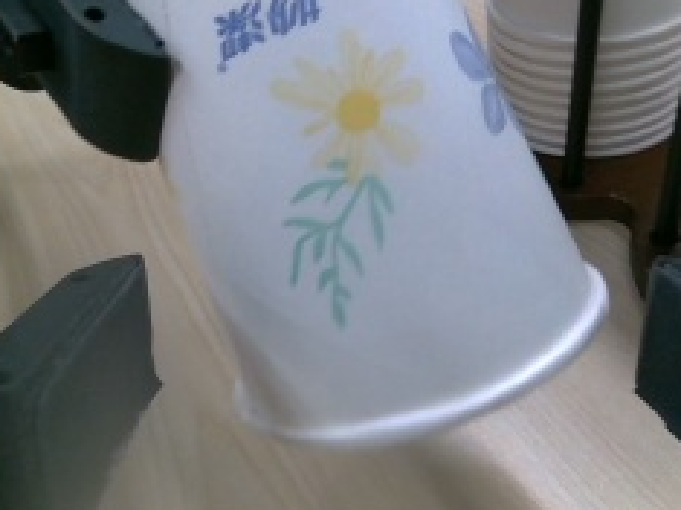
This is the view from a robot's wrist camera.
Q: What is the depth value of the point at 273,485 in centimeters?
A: 17.1
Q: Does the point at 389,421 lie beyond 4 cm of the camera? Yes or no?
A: Yes
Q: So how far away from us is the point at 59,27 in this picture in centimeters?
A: 8.8
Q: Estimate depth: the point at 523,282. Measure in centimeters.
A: 9.3
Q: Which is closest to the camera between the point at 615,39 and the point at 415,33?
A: point at 415,33
